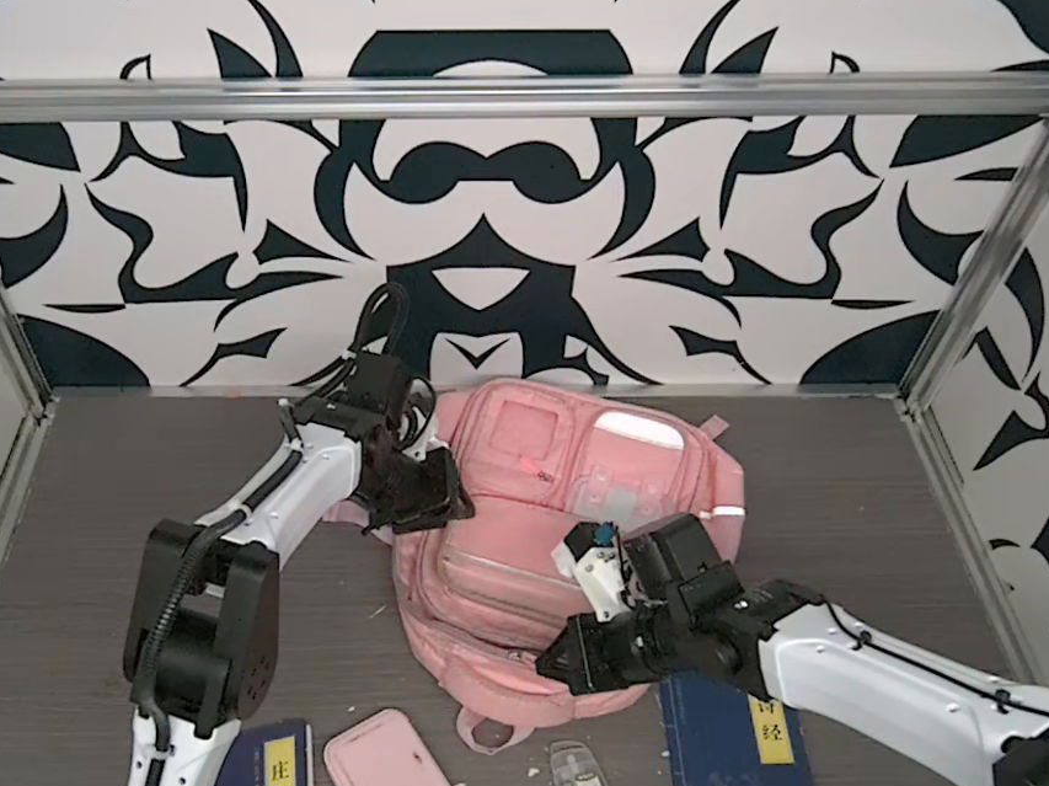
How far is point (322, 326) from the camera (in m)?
1.20
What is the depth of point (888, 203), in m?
1.08
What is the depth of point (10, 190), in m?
1.04
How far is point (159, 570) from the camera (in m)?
0.64
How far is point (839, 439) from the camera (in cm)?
122.6
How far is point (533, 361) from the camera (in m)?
1.26
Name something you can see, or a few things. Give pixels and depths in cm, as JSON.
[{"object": "pink student backpack", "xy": [483, 603], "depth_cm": 97.8}, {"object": "pink pencil case", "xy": [381, 768], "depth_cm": 89.3}]
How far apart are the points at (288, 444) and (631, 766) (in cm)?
46.5
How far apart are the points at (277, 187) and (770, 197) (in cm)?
56.2
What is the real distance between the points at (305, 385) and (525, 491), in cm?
37.4
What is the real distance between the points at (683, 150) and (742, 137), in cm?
6.3
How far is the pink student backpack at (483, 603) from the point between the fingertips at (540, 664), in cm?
11.9
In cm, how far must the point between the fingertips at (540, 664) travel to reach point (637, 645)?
14.1
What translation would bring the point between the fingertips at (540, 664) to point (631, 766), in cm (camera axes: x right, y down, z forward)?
9.3, 10.7, 3.6
